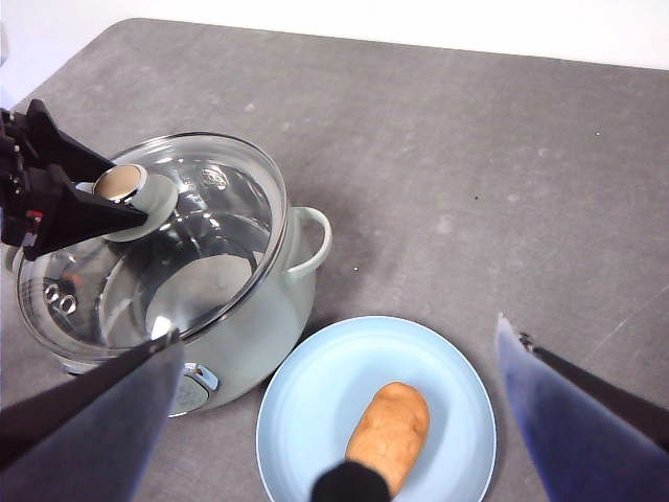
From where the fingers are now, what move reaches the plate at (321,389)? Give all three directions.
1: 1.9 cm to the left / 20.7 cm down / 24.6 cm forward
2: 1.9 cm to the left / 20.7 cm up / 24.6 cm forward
1
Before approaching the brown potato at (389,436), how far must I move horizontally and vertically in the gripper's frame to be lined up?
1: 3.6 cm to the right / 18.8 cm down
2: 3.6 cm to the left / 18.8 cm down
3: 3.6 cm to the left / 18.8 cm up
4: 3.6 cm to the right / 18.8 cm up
1
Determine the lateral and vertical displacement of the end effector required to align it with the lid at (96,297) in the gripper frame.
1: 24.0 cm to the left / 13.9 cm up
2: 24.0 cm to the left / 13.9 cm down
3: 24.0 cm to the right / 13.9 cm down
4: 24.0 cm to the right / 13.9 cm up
2
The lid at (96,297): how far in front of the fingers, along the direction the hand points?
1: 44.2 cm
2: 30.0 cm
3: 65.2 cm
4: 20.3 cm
2
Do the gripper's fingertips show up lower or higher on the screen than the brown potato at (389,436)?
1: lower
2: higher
2
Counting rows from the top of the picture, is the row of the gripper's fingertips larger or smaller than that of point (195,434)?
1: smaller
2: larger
1
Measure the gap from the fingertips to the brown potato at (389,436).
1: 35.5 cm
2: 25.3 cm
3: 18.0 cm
2
